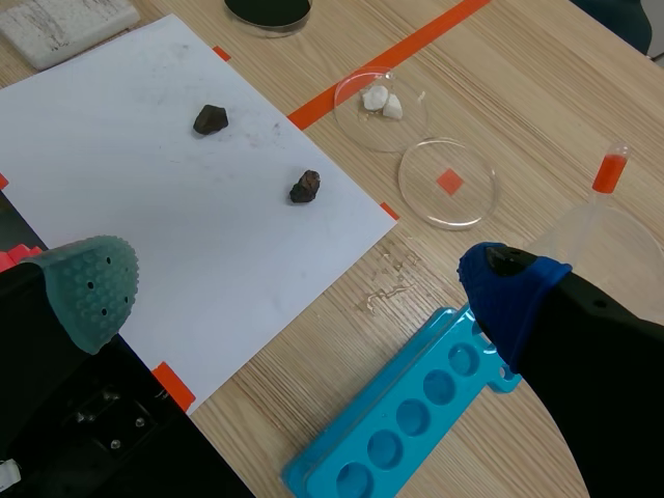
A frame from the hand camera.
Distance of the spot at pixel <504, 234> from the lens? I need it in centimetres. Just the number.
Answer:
35.4
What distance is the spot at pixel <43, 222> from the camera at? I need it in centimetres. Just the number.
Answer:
29.7
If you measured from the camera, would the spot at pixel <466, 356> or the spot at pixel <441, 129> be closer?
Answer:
spot at pixel <466, 356>
